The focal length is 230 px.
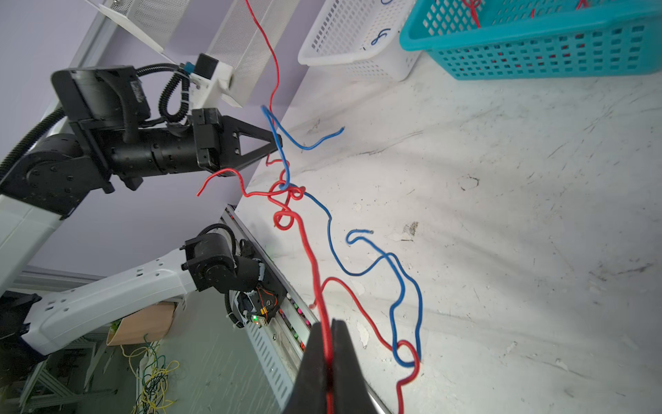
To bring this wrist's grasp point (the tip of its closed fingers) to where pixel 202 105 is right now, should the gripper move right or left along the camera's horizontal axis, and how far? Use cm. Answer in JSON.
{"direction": "left", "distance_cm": 16.1}

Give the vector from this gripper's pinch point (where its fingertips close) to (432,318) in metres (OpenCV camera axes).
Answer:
(0.121, 0.075, 0.170)

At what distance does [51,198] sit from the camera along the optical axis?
9.89 inches

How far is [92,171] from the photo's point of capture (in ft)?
0.84

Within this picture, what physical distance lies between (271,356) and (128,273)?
27.0 cm

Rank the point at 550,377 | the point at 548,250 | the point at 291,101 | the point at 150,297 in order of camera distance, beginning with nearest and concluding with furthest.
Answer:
1. the point at 550,377
2. the point at 548,250
3. the point at 150,297
4. the point at 291,101

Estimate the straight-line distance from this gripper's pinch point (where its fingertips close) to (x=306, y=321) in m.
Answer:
0.32

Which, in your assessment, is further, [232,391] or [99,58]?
[99,58]

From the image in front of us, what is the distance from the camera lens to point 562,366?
0.19 m

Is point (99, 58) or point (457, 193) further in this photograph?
point (99, 58)

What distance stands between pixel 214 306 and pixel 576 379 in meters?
0.62

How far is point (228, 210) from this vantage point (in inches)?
28.22

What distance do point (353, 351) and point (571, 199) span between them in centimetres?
27.5

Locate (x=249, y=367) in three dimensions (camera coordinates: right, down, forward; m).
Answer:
(-0.142, 0.286, 0.424)

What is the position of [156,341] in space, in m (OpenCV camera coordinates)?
(-0.527, 0.409, 0.718)

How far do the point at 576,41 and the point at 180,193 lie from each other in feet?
2.52

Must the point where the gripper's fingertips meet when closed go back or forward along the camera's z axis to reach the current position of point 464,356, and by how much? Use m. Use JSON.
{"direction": "forward", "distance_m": 0.141}

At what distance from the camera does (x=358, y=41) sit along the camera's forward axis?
54.5cm

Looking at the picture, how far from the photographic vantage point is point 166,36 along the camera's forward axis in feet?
1.41

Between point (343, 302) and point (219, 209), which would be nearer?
point (343, 302)

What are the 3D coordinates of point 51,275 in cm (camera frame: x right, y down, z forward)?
(-62.7, 16.0, 52.8)

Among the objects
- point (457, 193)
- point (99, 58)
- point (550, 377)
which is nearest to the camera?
point (550, 377)

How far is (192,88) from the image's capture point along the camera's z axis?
310 millimetres

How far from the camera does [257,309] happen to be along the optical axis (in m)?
0.45

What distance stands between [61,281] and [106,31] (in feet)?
1.70

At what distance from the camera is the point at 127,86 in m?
0.25

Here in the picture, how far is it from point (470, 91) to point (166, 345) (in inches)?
36.07
